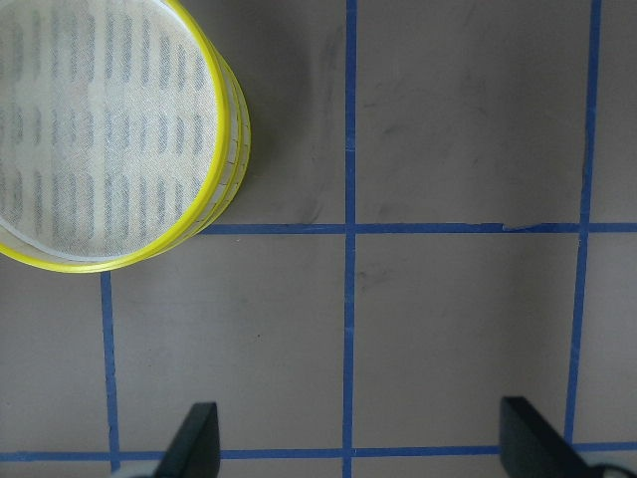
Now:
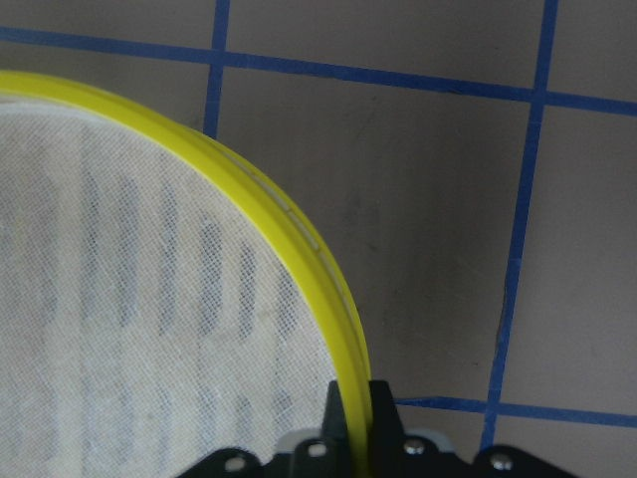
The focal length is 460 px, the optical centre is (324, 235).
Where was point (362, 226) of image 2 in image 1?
[473, 94]
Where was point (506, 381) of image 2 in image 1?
[592, 205]
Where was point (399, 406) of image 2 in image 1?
[512, 234]
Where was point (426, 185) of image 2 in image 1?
[519, 57]
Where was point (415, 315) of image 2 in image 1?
[519, 160]
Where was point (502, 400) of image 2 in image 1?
[591, 221]
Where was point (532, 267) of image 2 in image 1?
[605, 113]
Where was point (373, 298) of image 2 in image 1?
[486, 150]
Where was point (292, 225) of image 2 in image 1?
moved
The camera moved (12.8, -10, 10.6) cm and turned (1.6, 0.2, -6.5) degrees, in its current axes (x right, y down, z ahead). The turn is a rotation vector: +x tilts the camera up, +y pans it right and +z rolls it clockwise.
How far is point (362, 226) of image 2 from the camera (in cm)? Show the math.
Same point in image 1: (473, 94)
Lens distortion: small
Corrected for the turn = (473, 94) rotated by (-1.6, -0.2, 6.5) degrees = (484, 126)
Disparity in x = 484 - 362 = 122 px
Pixels from centre = 484 - 324 = 160 px
Depth = (focal length × move right - pixels from centre × move ahead) / disparity = (460 × 12.8 - 160 × 10.6) / 122 = (5888 - 1696) / 122 = 4192 / 122 = 34.4 cm
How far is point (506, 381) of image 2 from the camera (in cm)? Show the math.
Same point in image 1: (592, 205)
Lens distortion: small
Corrected for the turn = (592, 205) rotated by (-1.6, -0.2, 6.5) degrees = (591, 248)
Disparity in y = 248 - 381 = -133 px
Pixels from centre = 248 - 235 = 13 px
Depth = (focal length × move down - pixels from centre × move ahead) / disparity = (460 × (-10) - 13 × 10.6) / (-133) = (-4600 - 137.8) / (-133) = -4737.8 / (-133) = 35.6 cm
